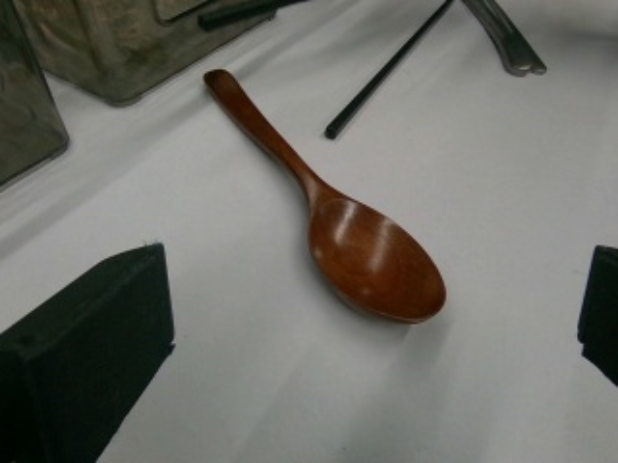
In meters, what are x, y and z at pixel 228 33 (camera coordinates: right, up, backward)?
(-0.051, 0.126, -0.270)

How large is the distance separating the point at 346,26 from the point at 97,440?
307 mm

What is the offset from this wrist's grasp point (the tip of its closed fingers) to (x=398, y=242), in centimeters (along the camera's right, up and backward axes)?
(1.9, 0.3, -5.5)

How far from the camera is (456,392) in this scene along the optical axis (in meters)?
0.146

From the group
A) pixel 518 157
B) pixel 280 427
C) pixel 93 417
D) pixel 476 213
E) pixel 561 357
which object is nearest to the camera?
pixel 93 417

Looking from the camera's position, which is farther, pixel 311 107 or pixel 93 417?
pixel 311 107

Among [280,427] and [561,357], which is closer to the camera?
[280,427]

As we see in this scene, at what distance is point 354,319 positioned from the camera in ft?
0.530

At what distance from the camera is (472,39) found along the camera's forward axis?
0.312 meters

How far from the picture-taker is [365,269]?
0.160 metres

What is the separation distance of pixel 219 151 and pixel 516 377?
0.546 feet

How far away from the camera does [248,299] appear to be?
164 millimetres

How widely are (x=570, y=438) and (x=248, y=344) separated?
118 mm

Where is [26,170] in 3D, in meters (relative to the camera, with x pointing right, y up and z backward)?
(-0.125, 0.027, -0.193)

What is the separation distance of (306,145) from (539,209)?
0.409 feet

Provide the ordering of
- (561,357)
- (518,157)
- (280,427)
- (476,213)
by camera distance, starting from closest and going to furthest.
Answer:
(280,427) → (561,357) → (476,213) → (518,157)

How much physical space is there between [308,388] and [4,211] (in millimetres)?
145

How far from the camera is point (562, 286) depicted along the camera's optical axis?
6.99 inches

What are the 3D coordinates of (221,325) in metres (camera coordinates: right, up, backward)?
(-0.032, -0.034, -0.157)

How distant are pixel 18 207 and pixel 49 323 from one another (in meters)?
0.147

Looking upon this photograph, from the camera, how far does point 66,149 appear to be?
20.6cm

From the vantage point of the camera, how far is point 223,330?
155 millimetres

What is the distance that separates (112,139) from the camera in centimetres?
21.3

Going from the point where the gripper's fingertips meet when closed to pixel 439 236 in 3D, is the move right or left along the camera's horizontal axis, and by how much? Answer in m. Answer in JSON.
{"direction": "right", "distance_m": 0.043}

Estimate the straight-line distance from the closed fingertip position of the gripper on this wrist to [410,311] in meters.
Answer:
0.047

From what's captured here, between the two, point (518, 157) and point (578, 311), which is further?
point (518, 157)

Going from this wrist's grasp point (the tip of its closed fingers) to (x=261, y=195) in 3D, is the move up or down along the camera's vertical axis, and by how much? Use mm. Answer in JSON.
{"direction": "up", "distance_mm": 24}
